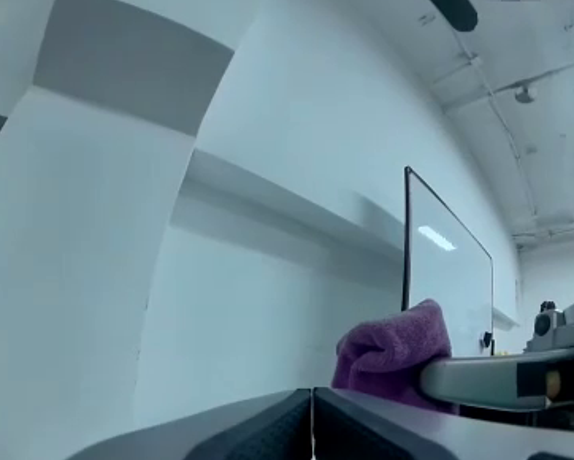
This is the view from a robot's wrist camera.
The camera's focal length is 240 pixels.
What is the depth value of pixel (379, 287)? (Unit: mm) The depth is 1009 mm.
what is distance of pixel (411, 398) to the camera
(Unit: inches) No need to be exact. About 5 in from the camera.
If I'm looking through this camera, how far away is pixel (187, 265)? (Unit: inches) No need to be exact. Roughly 24 in from the viewpoint.
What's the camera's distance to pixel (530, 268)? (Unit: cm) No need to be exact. Approximately 311 cm.
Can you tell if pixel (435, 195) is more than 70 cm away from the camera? yes
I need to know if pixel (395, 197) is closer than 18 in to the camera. no
